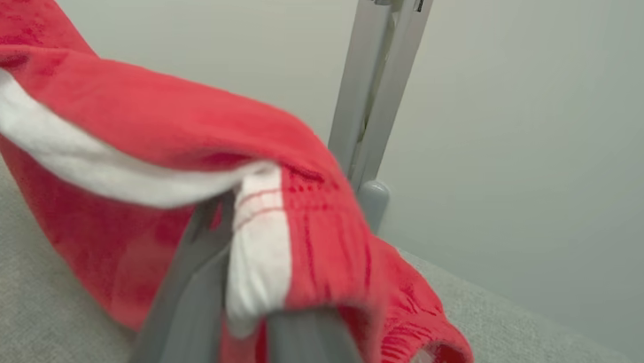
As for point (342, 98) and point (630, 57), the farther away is point (342, 98).
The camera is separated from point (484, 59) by 49.3 cm.
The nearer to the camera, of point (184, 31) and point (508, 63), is point (508, 63).
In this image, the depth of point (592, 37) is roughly 44.9 cm.
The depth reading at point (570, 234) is 54.4 cm.
